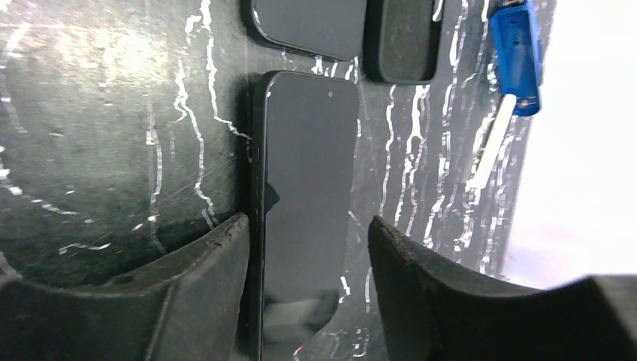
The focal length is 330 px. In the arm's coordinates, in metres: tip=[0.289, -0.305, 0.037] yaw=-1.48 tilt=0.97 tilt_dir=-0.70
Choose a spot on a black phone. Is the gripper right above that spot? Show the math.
Black phone: at (306, 104)
Where the gripper would land: (292, 217)
Offset right in the image ≈ 0.006 m
Offset up in the image ≈ 0.052 m
Image right, in the arm's axes = (cos(yaw), sin(yaw)) = (cos(-1.48), sin(-1.48)) = (0.091, -0.996)
Image up, in the arm's axes = (-sin(yaw), cos(yaw)) = (0.996, 0.091)
Move = offset right × image right + offset up × image up = 0.006 × (0.091, -0.996) + 0.052 × (0.996, 0.091) = (0.052, -0.001) m
Goal = tip + move = (0.289, -0.305) + (0.052, -0.001) = (0.341, -0.306) m
Length of the move = √(0.052² + (-0.001)²) = 0.052 m
Lined up (within 0.02 m)? 0.052 ≥ 0.02, so no
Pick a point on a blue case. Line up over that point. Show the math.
Blue case: at (514, 20)
Where the gripper would land: (292, 217)
Offset right in the image ≈ 0.280 m
Offset up in the image ≈ 0.128 m
Image right, in the arm's axes = (cos(yaw), sin(yaw)) = (cos(-1.48), sin(-1.48)) = (0.091, -0.996)
Image up, in the arm's axes = (-sin(yaw), cos(yaw)) = (0.996, 0.091)
Move = offset right × image right + offset up × image up = 0.280 × (0.091, -0.996) + 0.128 × (0.996, 0.091) = (0.153, -0.267) m
Goal = tip + move = (0.289, -0.305) + (0.153, -0.267) = (0.442, -0.572) m
Length of the move = √(0.153² + (-0.267)²) = 0.308 m
Lined up to begin with (within 0.02 m)? 0.308 ≥ 0.02, so no
